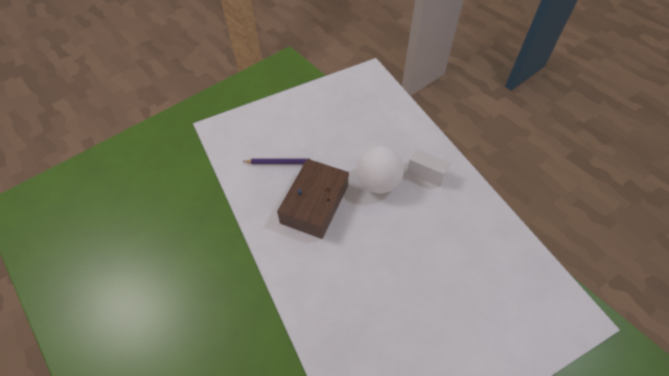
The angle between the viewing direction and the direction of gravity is 35 deg.
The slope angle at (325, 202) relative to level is 2 deg.
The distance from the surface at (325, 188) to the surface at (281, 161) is 106 millimetres.
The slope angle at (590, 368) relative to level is 0 deg.
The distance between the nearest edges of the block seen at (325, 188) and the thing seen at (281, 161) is 13 millimetres.
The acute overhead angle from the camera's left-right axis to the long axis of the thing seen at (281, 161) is 1 deg.
